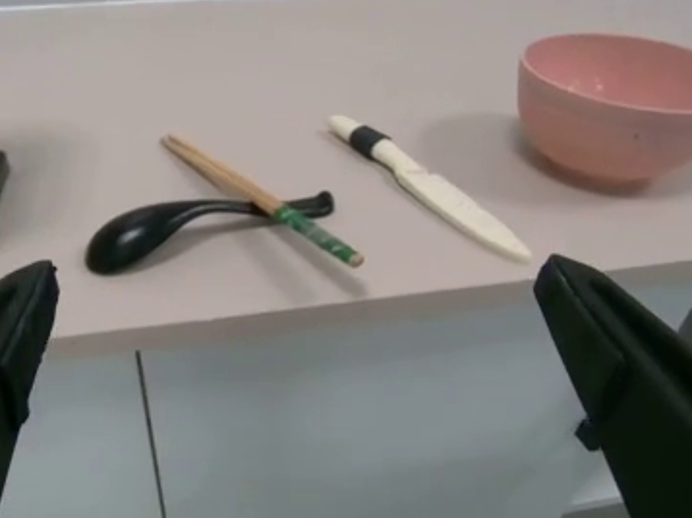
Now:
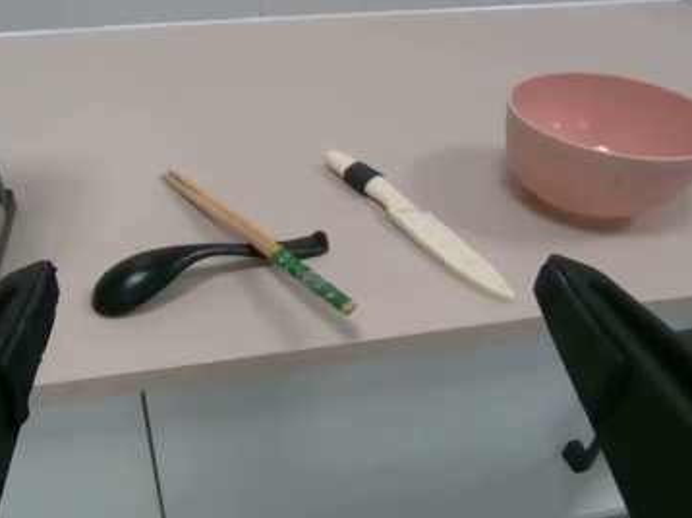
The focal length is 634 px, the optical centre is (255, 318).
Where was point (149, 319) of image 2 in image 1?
[146, 277]
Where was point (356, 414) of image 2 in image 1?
[362, 382]
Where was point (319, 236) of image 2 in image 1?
[325, 197]
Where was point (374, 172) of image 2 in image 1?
[380, 136]
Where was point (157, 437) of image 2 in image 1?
[154, 403]
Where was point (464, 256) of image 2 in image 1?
[476, 215]
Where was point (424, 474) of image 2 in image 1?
[432, 450]
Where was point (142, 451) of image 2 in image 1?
[138, 418]
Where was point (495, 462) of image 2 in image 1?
[506, 439]
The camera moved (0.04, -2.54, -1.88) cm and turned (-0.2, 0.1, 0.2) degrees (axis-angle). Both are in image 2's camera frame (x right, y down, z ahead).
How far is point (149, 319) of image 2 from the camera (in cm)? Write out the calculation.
Same point in image 1: (146, 277)
Lens distortion: small
Without the rotation = (146, 277) rotated by (0.2, -0.1, -0.2) degrees = (145, 275)
Parallax in y = 275 − 319 = -44 px
Pixels from centre = 275 − 318 = -43 px
Depth = (focal length × move down − pixels from centre × move ahead) ÷ parallax = (634 × (-2.54) − (-43) × (-1.88)) ÷ (-44) = (-1610.36 − 80.84) ÷ (-44) = -1691.2 ÷ (-44) = 38.4 cm
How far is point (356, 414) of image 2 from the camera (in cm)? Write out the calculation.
Same point in image 1: (362, 382)
Lens distortion: small
Without the rotation = (362, 382) rotated by (0.2, -0.1, -0.2) degrees = (361, 379)
Parallax in y = 379 − 414 = -35 px
Pixels from centre = 379 − 318 = 61 px
Depth = (focal length × move down − pixels from centre × move ahead) ÷ parallax = (634 × (-2.54) − 61 × (-1.88)) ÷ (-35) = (-1610.36 − (-114.68)) ÷ (-35) = -1495.68 ÷ (-35) = 42.7 cm
